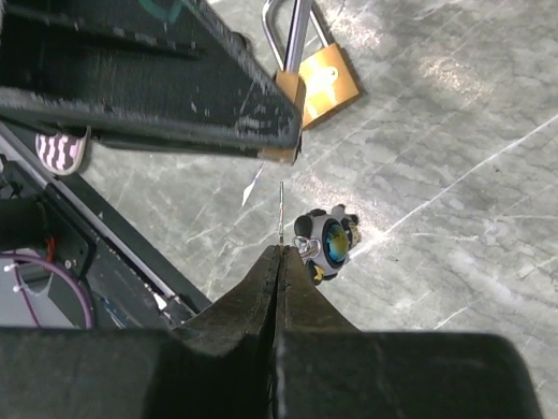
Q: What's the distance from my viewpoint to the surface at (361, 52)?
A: roughly 12.4 inches
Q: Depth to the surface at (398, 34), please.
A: roughly 11.8 inches
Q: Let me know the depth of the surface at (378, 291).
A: roughly 12.8 inches
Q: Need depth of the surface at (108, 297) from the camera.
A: roughly 19.4 inches
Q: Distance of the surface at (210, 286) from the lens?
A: roughly 16.3 inches
